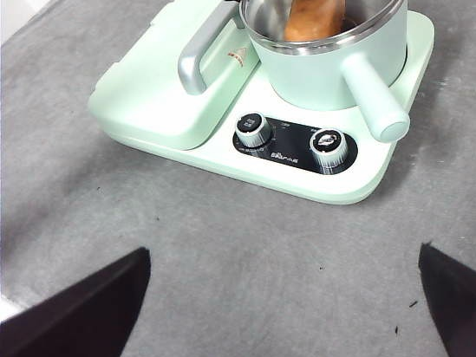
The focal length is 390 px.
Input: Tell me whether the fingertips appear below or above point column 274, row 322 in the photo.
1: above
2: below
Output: 1: above
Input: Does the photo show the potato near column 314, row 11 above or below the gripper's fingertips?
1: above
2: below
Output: 1: above
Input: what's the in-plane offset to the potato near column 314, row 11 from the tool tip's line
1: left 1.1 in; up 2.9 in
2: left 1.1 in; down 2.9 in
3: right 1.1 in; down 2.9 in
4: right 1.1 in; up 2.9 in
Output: 4: right 1.1 in; up 2.9 in
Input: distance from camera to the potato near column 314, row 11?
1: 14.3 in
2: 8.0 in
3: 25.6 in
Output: 1: 14.3 in
